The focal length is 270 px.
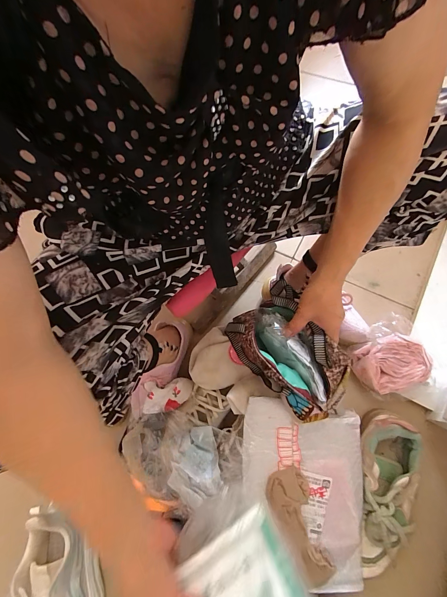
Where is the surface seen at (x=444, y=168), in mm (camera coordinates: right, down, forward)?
(249, -147, 302)

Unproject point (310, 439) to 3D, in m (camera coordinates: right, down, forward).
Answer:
(0.134, 0.217, 0.415)

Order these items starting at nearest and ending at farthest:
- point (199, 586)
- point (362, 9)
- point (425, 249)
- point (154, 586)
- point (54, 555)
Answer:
point (362, 9), point (154, 586), point (199, 586), point (54, 555), point (425, 249)

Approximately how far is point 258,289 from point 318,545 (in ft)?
1.497

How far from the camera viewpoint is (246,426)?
41.8cm

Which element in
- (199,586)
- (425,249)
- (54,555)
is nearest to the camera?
(199,586)

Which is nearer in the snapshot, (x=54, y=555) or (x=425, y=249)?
(x=54, y=555)

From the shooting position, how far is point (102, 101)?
0.151 meters

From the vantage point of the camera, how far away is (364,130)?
0.905 ft

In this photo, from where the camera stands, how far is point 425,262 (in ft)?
1.941

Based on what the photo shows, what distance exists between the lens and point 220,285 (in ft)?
1.371

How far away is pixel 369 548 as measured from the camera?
42.6cm

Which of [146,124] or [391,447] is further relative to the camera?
[391,447]

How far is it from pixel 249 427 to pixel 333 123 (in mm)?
439

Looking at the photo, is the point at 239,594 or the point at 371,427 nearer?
the point at 239,594

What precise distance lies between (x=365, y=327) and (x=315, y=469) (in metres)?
0.274

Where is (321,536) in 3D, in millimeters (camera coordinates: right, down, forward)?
(147, 356, 402)

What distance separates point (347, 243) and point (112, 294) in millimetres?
289

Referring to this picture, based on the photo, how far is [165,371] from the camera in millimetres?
510

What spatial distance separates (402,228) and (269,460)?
385 millimetres

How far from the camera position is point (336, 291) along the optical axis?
35.7cm

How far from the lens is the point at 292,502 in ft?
1.304

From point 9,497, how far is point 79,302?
1.925 feet
